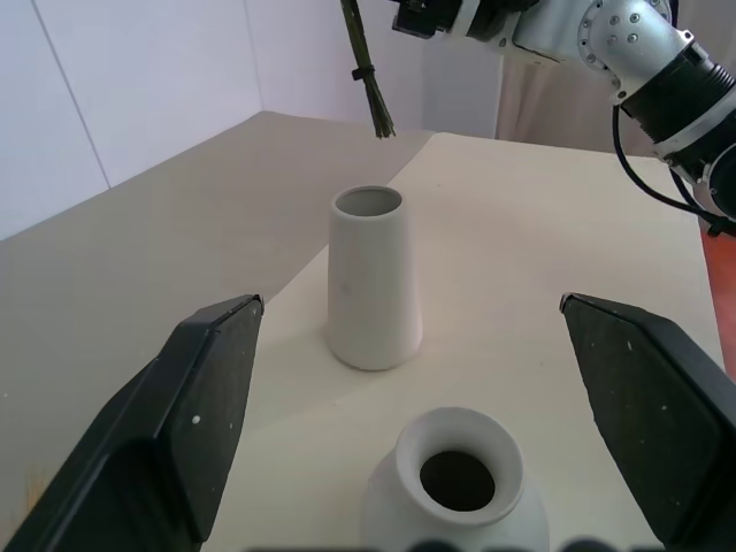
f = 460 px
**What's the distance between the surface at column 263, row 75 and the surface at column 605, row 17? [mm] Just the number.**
720

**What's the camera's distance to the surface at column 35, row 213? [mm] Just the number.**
594

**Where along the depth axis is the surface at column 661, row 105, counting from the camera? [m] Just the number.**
0.290

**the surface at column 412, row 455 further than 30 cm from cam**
no

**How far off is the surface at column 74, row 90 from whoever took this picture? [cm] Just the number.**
59.5

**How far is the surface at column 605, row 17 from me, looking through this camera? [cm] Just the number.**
27.4

